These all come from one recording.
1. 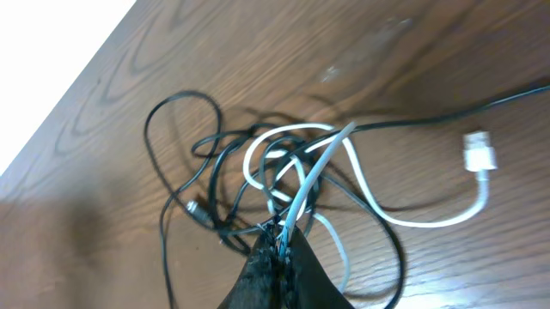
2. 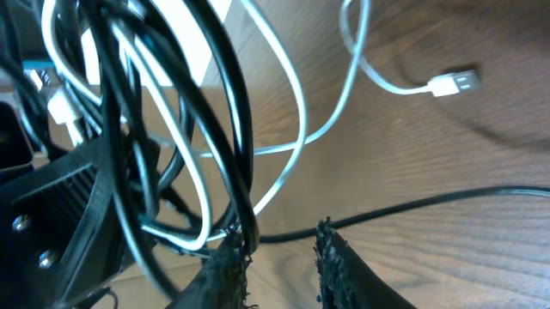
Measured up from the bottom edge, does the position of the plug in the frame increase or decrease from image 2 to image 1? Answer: decrease
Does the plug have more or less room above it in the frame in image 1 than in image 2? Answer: more
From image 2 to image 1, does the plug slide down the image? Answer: yes
